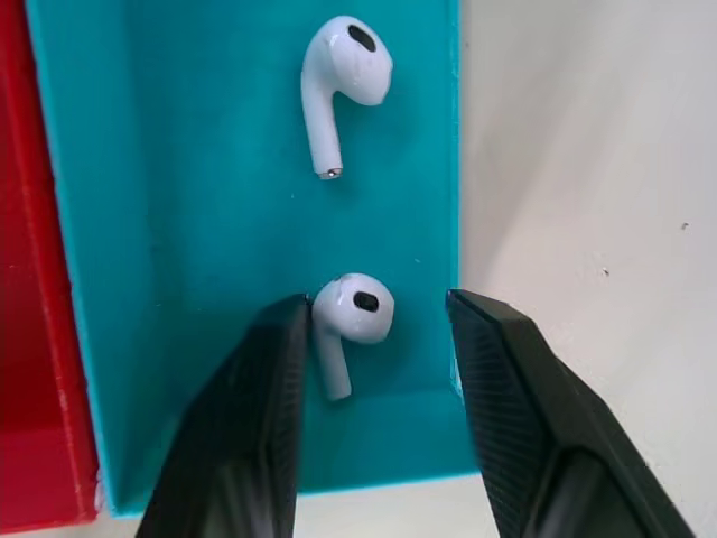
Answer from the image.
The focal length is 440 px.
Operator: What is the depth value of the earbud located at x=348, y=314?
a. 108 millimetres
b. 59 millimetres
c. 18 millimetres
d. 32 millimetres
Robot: a. 108 millimetres
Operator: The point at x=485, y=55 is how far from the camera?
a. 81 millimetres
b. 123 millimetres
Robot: b. 123 millimetres
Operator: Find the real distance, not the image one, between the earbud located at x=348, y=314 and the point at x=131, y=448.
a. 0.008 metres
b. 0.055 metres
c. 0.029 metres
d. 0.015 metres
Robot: b. 0.055 metres
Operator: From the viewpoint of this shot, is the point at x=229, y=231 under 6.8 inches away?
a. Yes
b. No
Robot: a. Yes
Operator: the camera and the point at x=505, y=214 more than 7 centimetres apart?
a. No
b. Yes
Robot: b. Yes
